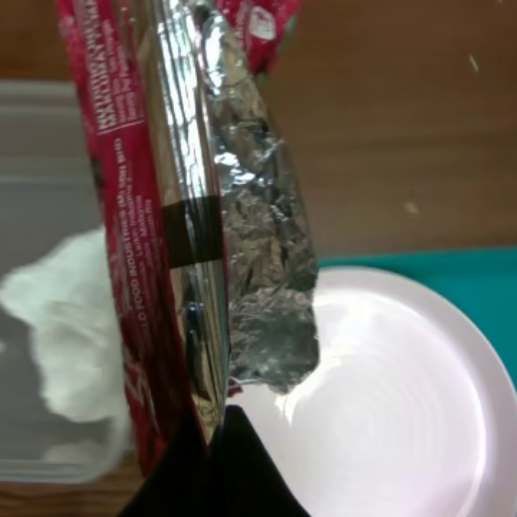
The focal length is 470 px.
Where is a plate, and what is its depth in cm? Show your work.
Position in the image: (395, 440)
Edge pixels: (244, 392), (514, 392)
Size in pixels = 514 - 244 = 270 px
Physical size: about 15.1 cm
Depth = focal length * physical size / size in pixels = 470 * 15.1 / 270 = 26.3 cm
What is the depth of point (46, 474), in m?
0.28
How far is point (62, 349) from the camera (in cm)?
27.5
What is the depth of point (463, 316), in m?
0.27
